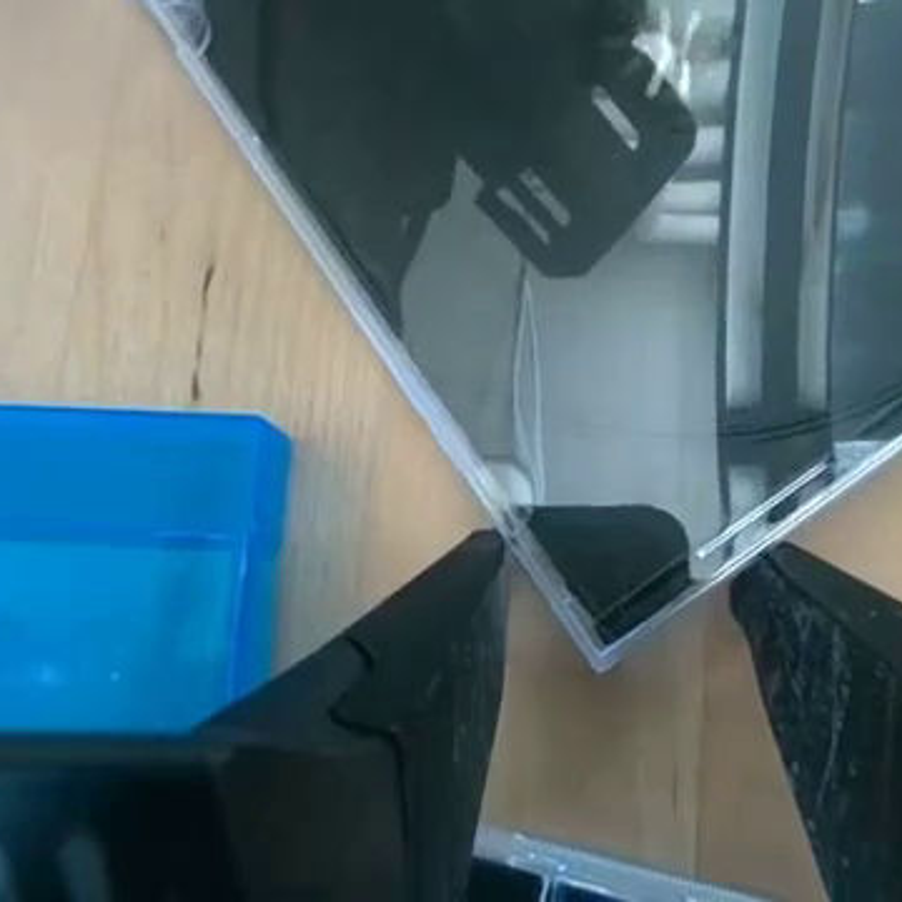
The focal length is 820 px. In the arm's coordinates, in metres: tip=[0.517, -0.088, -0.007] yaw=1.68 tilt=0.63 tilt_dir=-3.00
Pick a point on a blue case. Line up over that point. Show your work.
Blue case: at (1, 565)
Where the gripper would land: (631, 593)
Gap right in the image ≈ -0.078 m
Gap up in the image ≈ 0.002 m
Image right, in the arm's axes = (cos(yaw), sin(yaw)) = (cos(1.68), sin(1.68)) = (-0.109, 0.994)
Image up, in the arm's axes = (-sin(yaw), cos(yaw)) = (-0.994, -0.109)
Move = gap right * image right + gap up * image up = -0.078 * (-0.109, 0.994) + 0.002 * (-0.994, -0.109) = (0.007, -0.078) m
New position = tip + move = (0.517, -0.088) + (0.007, -0.078) = (0.524, -0.166) m
Distance to move = sqrt(0.007^2 + (-0.078)^2) = 0.078 m
Lined up before the move (within 0.02 m)? 0.078 >= 0.02, so no
